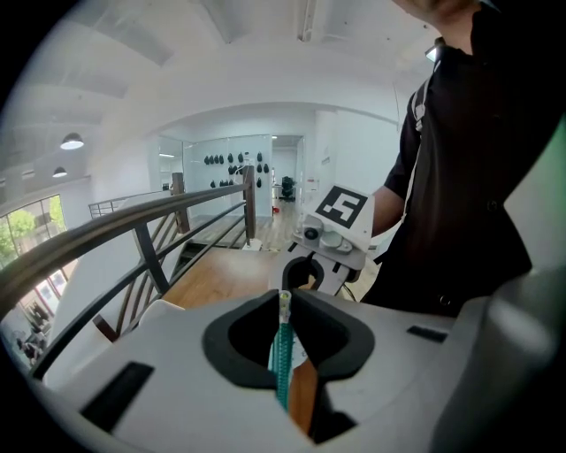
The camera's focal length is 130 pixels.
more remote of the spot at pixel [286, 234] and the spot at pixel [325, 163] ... the spot at pixel [286, 234]
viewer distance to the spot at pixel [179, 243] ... 0.60 metres
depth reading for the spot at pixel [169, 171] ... 2.88 metres
